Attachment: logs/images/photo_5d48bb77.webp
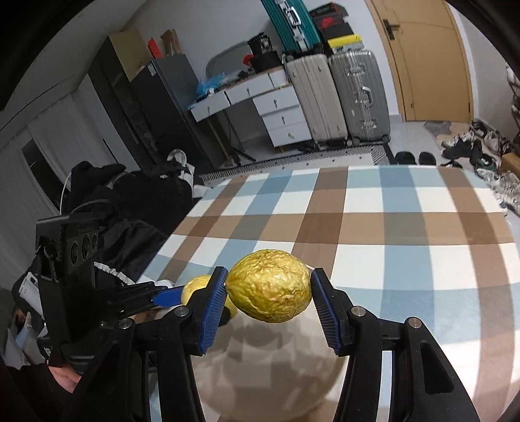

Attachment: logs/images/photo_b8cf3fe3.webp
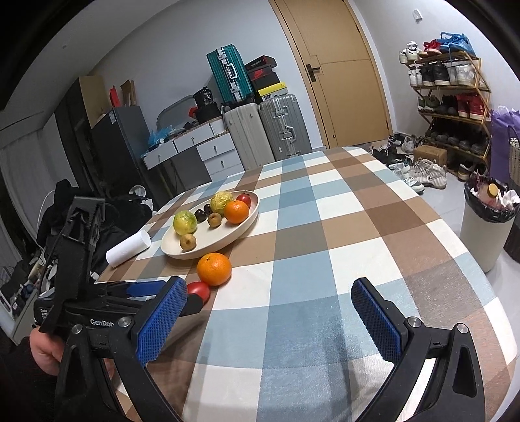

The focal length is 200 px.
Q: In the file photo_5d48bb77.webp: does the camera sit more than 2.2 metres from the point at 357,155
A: No.
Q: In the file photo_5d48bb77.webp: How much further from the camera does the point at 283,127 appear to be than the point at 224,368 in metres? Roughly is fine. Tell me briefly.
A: Looks like 1.3 metres.
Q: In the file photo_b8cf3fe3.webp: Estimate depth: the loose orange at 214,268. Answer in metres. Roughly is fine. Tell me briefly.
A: Around 0.2 metres.
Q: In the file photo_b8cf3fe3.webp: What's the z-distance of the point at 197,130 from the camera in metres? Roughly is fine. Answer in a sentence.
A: I'd say 1.6 metres.
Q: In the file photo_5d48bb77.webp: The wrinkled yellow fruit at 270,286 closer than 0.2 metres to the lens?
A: Yes.
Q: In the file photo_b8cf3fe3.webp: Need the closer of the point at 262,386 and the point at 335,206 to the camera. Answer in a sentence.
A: It looks like the point at 262,386 is nearer.
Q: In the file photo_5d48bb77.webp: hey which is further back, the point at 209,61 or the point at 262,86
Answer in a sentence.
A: The point at 209,61 is further.
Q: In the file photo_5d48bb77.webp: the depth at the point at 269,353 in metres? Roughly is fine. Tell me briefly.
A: Around 0.2 metres.
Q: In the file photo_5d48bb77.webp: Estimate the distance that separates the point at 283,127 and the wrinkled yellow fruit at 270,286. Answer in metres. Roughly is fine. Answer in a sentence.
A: My estimate is 1.7 metres.
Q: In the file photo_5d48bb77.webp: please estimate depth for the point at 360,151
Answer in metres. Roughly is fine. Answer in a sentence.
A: I'd estimate 1.3 metres.
